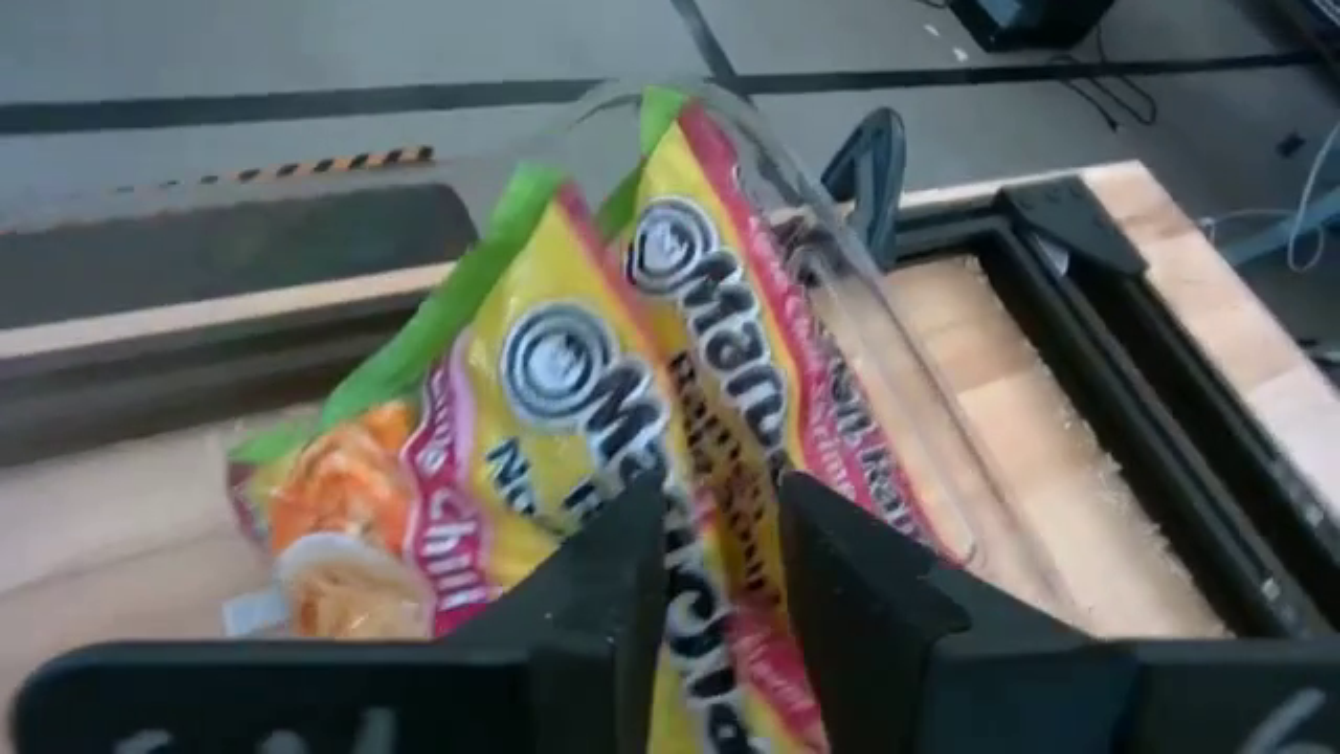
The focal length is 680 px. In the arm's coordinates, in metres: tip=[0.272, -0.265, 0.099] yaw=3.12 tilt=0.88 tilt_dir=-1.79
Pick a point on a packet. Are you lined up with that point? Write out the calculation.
Packet: at (490, 428)
Where the gripper would land if it went straight down: (711, 514)
Offset right in the image ≈ -0.038 m
Offset up in the image ≈ 0.016 m
Image right, in the arm's axes = (cos(yaw), sin(yaw)) = (cos(3.12), sin(3.12)) = (-1.000, 0.022)
Image up, in the arm's axes = (-sin(yaw), cos(yaw)) = (-0.022, -1.000)
Move = offset right * image right + offset up * image up = -0.038 * (-1.000, 0.022) + 0.016 * (-0.022, -1.000) = (0.038, -0.017) m
New position = tip + move = (0.272, -0.265) + (0.038, -0.017) = (0.310, -0.282) m
Distance to move = sqrt(0.038^2 + (-0.017)^2) = 0.042 m
Lined up (within 0.02 m)? 0.042 >= 0.02, so no
